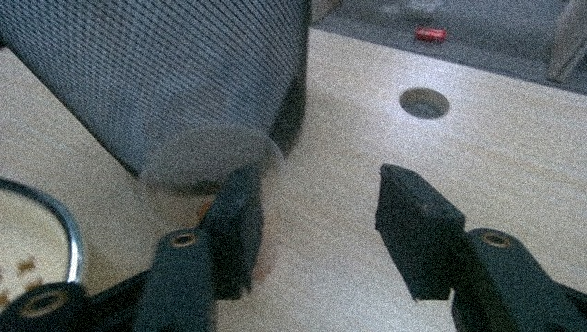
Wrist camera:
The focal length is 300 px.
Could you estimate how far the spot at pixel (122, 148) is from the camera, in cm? approx. 21.4 cm
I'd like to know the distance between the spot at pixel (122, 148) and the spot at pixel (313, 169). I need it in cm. approx. 15.1 cm
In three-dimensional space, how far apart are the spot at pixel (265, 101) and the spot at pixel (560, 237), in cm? approx. 23.7 cm
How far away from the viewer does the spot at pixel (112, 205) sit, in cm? approx. 27.1 cm
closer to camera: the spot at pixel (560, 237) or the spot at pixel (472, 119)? the spot at pixel (560, 237)
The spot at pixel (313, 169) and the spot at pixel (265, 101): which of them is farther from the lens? the spot at pixel (313, 169)
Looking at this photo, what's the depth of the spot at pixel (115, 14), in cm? approx. 13.5 cm
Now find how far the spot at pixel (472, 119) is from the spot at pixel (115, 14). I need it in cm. approx. 30.5 cm
